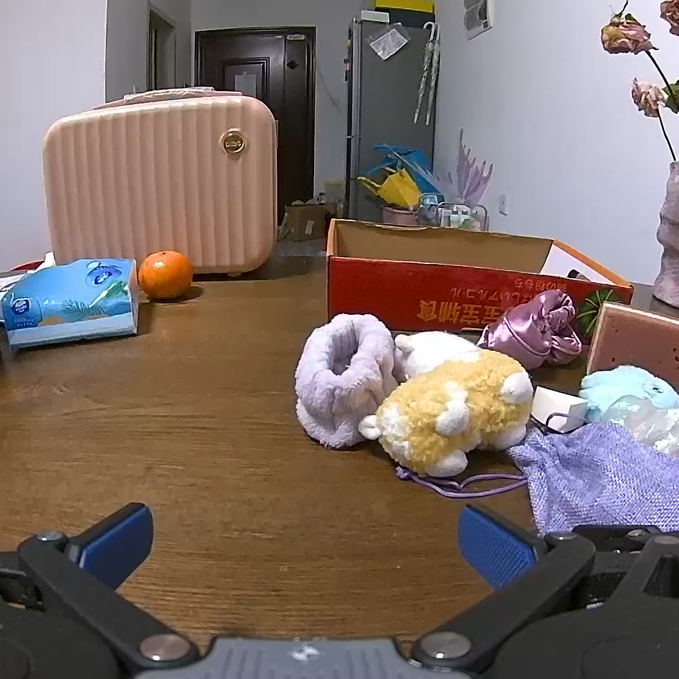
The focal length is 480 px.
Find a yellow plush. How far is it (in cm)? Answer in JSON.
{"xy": [450, 410], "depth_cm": 24.7}
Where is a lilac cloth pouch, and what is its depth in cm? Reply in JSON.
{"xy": [593, 474], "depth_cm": 21.5}
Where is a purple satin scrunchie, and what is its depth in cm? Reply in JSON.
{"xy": [536, 332], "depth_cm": 35.5}
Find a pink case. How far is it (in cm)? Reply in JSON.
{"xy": [165, 169], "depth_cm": 52.7}
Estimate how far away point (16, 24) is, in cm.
185.9
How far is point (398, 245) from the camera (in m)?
0.639
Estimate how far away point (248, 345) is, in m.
0.431
